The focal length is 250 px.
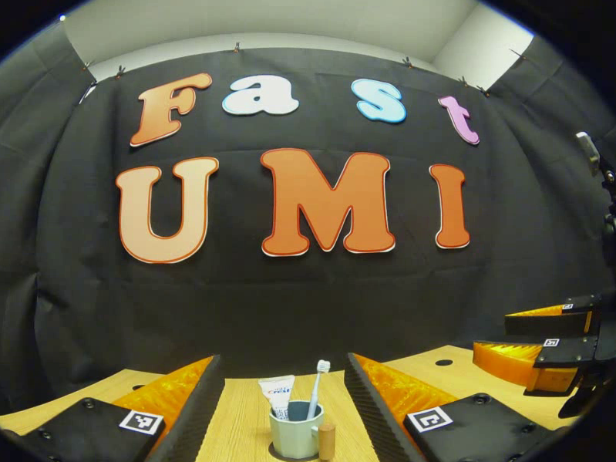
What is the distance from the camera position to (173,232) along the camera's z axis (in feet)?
1.879

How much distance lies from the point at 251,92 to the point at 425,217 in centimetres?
71.5

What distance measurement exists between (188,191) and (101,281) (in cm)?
40.0

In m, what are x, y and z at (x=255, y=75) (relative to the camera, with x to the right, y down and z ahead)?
(-0.165, -0.648, 0.712)

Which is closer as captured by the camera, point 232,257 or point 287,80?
point 232,257

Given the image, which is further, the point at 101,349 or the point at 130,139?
the point at 130,139

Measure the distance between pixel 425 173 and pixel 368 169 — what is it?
0.735ft

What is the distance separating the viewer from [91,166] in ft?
1.760

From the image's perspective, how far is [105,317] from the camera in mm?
491

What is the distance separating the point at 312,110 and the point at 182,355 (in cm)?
92.6

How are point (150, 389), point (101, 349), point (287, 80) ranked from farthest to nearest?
point (287, 80)
point (101, 349)
point (150, 389)

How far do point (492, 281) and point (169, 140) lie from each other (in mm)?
1247

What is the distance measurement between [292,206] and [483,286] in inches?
30.13

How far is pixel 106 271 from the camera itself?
20.60 inches

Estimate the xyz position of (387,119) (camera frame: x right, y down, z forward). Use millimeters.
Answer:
(281, -440, 742)

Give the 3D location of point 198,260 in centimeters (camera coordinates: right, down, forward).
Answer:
(-27.8, 8.1, 58.0)

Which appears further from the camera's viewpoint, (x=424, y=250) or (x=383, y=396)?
(x=424, y=250)

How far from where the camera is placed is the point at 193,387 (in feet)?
0.279

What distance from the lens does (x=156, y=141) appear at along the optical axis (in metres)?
0.615

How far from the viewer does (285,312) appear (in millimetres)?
604

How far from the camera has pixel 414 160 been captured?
2.438ft

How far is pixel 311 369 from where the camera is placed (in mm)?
595

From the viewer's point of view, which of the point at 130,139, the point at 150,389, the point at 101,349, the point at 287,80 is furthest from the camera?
the point at 287,80
